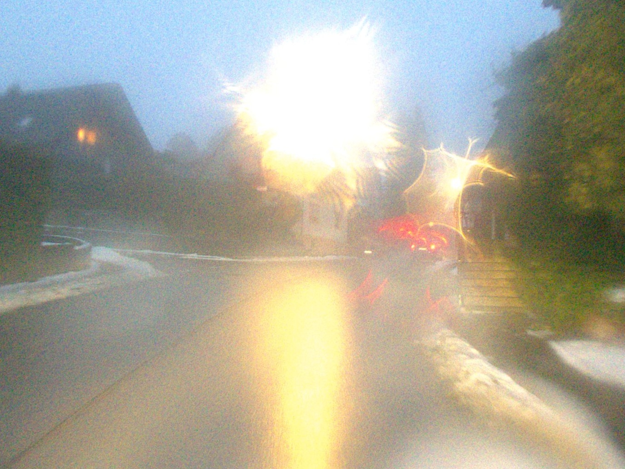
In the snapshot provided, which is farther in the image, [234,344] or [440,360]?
[234,344]

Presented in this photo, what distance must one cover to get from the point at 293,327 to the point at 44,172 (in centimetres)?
819

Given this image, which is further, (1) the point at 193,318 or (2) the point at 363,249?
(2) the point at 363,249

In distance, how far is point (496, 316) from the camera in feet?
45.8

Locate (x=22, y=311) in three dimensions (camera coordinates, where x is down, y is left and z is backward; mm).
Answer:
(1293, 5128, -12974)

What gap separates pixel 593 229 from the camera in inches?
391

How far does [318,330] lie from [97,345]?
376 cm

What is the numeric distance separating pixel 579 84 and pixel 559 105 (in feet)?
1.27

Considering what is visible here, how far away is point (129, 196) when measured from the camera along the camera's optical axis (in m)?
35.5

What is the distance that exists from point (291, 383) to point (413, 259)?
40656 mm

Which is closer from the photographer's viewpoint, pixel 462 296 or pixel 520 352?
pixel 520 352

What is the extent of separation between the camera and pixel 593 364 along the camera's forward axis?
871 cm

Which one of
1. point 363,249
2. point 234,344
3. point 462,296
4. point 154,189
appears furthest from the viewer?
point 363,249

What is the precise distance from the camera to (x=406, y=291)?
65.4 ft

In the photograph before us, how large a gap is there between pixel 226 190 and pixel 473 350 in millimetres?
29080

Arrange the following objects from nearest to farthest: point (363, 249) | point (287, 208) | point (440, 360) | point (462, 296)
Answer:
point (440, 360), point (462, 296), point (287, 208), point (363, 249)

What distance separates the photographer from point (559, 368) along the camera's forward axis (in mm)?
8648

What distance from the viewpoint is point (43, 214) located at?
55.6 ft

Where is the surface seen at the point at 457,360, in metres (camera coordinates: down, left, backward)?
(1.41, -1.70, -8.69)

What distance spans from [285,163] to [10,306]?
1532 inches

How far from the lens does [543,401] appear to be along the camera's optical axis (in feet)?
22.3

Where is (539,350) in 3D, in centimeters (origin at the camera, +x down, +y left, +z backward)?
(144, -295, -968)

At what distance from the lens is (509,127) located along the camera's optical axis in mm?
12420
